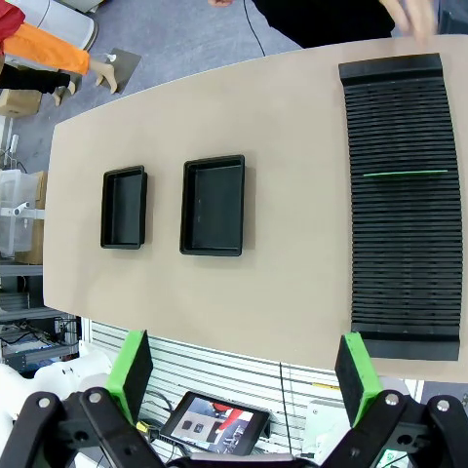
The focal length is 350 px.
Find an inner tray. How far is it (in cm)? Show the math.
Location: (212, 228)
Opposite edges: (182, 204), (243, 206)
Span in pixels = √((243 − 182)² + (206 − 204)²) = 61 px
Physical span ≈ 12.6 cm
Distance from the camera = focal length × physical span ÷ span in pixels = 350 × 12.6 ÷ 61 = 72.3 cm
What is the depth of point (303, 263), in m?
0.601
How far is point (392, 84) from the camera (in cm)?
50.1
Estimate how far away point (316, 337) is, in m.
0.585
